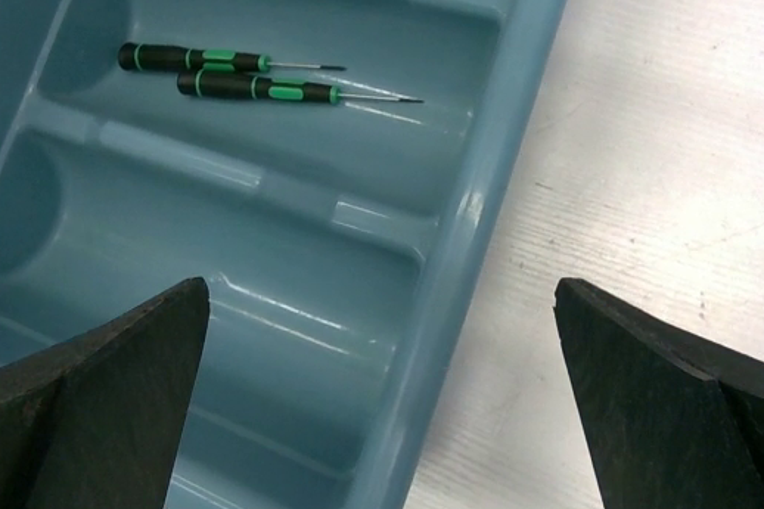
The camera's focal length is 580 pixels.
If this photo were rotated a quarter turn clockwise, which part would the tray located at <75, 186> end up in, top or bottom?
Top.
Which direction, left or right, would a camera pan that heads toward the tray located at <75, 186>?
Left.
